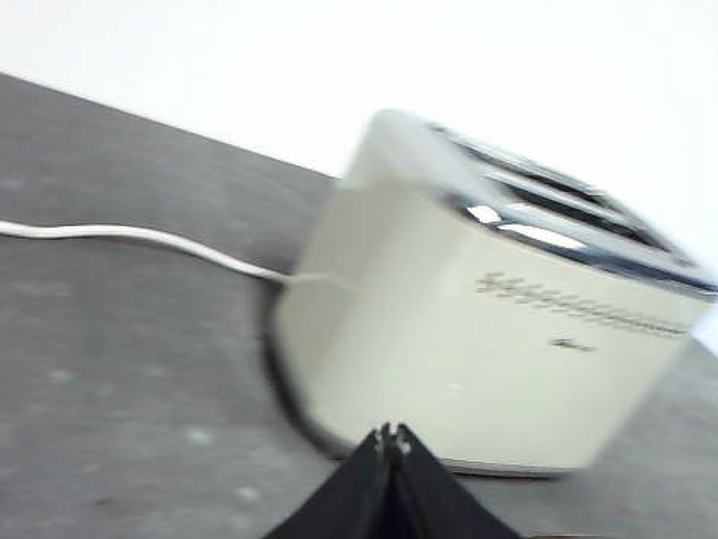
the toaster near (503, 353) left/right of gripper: right
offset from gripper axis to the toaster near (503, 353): 0.063 m right, 0.090 m down
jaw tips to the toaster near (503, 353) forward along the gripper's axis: 0.241 m
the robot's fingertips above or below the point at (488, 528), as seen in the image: above
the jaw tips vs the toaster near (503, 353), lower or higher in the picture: lower
